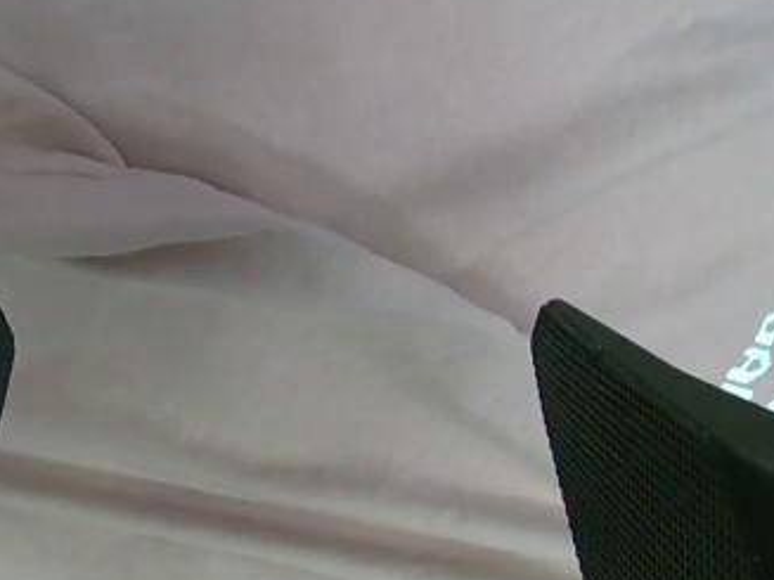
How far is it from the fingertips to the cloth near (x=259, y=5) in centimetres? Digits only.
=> 8
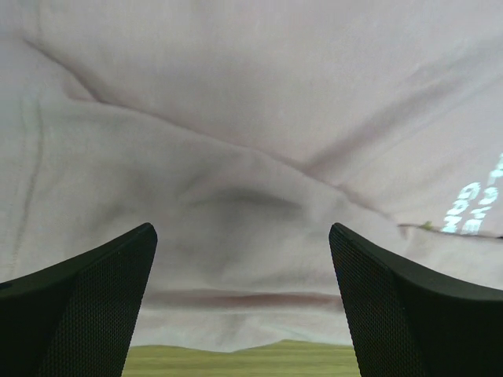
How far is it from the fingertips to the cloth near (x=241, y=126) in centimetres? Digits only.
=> 5
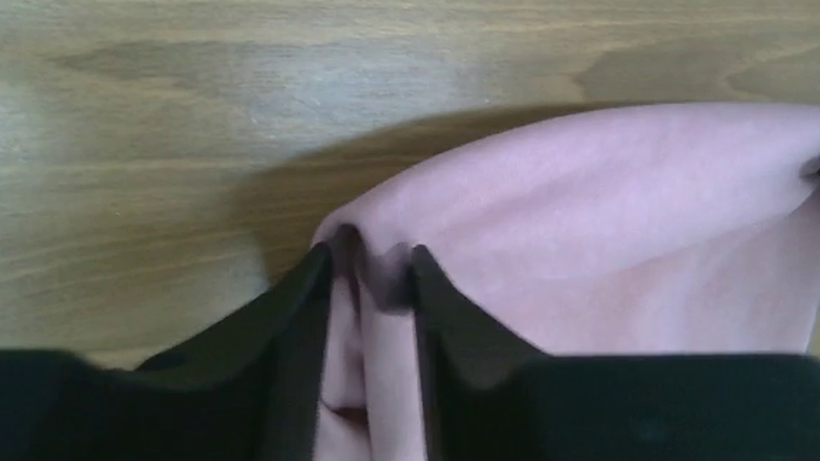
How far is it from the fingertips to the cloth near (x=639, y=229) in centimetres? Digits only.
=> 14
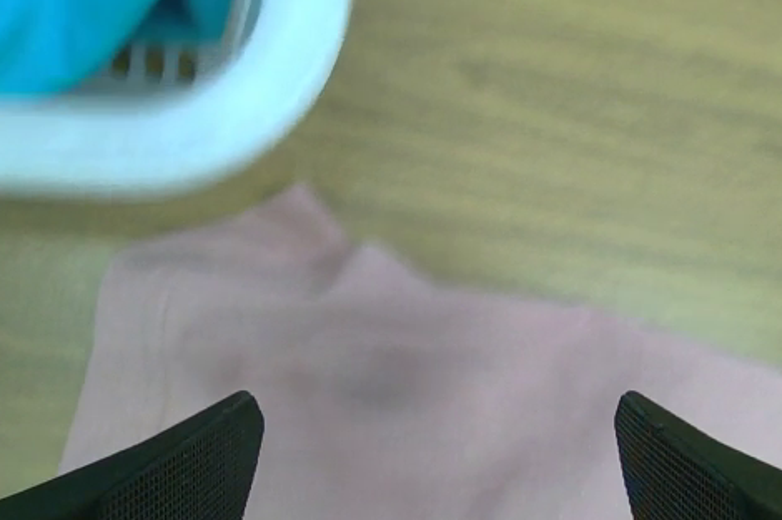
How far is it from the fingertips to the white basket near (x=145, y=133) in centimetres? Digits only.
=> 8
